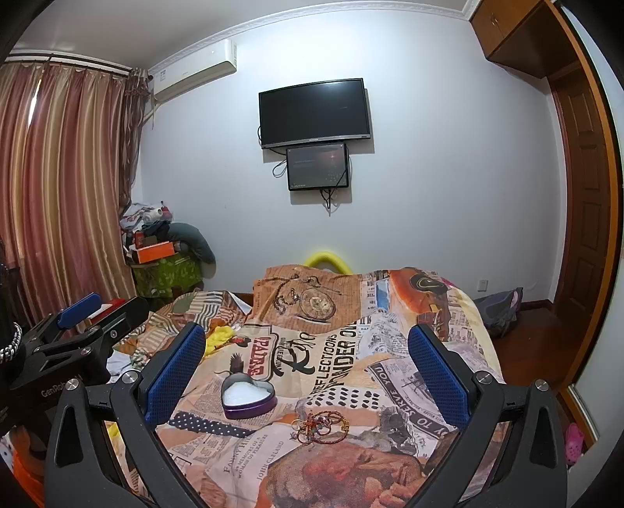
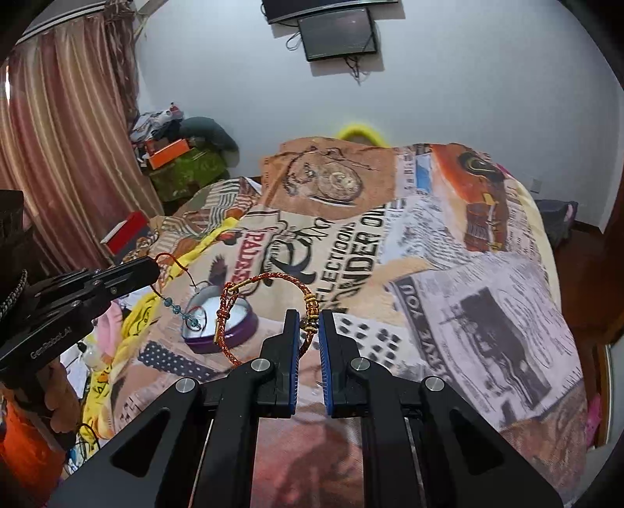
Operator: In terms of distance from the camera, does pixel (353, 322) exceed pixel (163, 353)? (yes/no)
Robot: no
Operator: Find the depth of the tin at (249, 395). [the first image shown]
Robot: 0.38 m
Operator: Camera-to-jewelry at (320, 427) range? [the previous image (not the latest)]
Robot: 0.29 m
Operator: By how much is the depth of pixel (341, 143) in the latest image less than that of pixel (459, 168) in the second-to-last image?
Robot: 0.57 m
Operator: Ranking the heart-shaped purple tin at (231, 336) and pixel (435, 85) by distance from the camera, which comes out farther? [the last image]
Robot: pixel (435, 85)
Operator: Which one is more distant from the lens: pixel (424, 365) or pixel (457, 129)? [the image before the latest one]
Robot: pixel (457, 129)
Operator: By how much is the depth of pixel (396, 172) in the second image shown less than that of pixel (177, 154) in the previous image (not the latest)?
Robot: 1.09 m
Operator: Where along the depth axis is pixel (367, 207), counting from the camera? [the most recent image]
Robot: 0.57 m
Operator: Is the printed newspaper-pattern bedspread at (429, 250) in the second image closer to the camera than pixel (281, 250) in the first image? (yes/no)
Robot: yes
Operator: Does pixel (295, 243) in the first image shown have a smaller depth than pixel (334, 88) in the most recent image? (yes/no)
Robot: no
